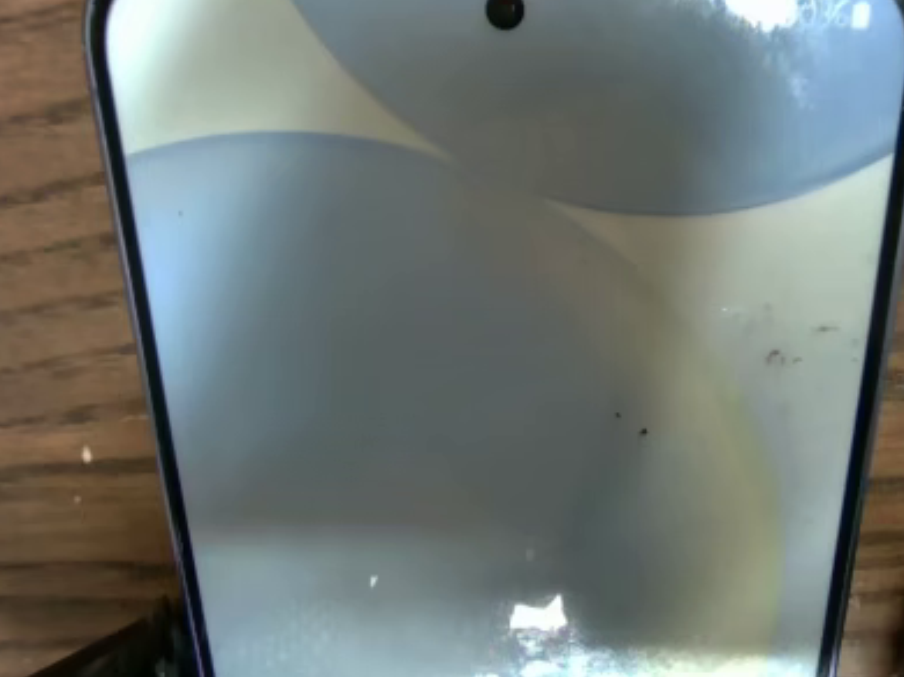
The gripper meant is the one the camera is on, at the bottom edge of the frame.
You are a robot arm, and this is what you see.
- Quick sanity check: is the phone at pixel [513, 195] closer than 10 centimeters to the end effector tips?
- yes
